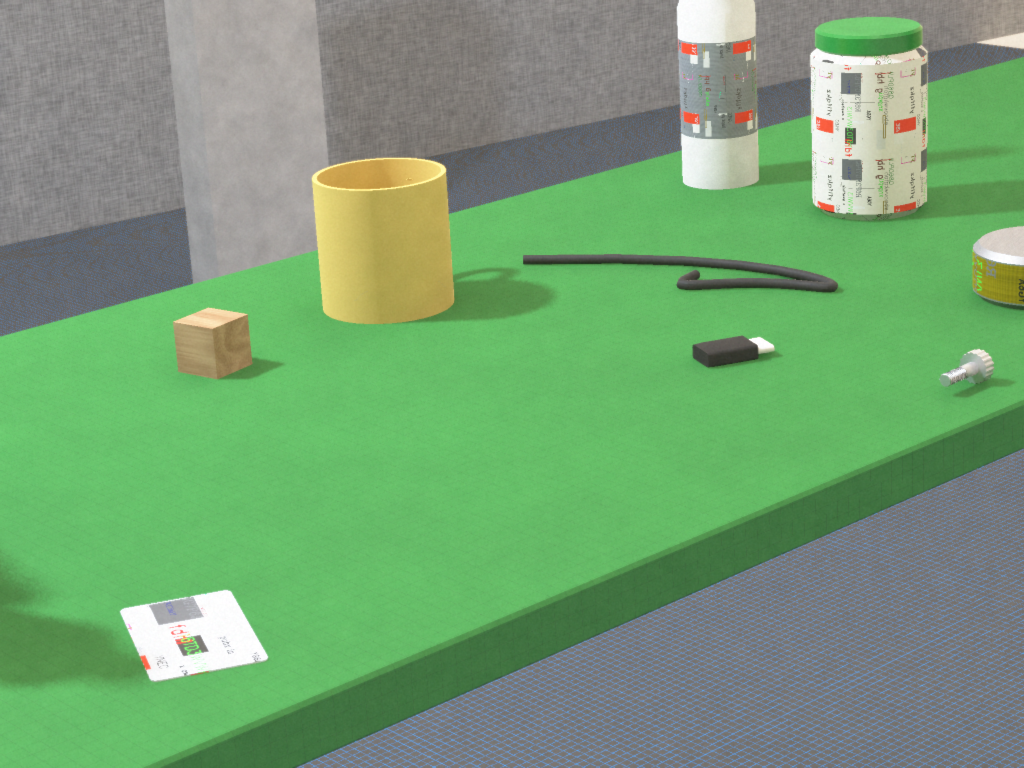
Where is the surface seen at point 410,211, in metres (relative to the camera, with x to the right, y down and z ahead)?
(-0.066, -0.112, 1.541)

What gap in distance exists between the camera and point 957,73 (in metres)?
6.345

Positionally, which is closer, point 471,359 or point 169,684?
point 169,684

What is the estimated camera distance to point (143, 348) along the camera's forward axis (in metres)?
1.538

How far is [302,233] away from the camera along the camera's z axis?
15.286ft

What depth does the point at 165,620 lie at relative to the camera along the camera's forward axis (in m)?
1.125

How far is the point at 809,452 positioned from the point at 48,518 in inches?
16.19

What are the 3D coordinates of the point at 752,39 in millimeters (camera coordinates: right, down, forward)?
(185, -265, 1824)

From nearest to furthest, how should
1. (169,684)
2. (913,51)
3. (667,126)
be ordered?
(169,684) → (913,51) → (667,126)

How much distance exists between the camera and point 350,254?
1549mm

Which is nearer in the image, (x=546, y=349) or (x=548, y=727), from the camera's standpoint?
(x=546, y=349)

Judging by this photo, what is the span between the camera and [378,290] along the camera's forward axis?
1.552 m

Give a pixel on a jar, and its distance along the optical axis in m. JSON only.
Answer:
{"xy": [869, 118], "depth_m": 1.705}

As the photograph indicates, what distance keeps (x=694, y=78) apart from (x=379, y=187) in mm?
327

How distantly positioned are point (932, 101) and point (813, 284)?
1.925 ft

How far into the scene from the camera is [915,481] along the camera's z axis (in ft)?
4.254

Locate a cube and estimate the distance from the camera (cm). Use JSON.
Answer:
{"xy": [212, 343], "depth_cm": 146.2}

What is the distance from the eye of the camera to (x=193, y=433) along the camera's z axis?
1.376 metres

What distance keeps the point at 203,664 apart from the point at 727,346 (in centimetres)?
48.0
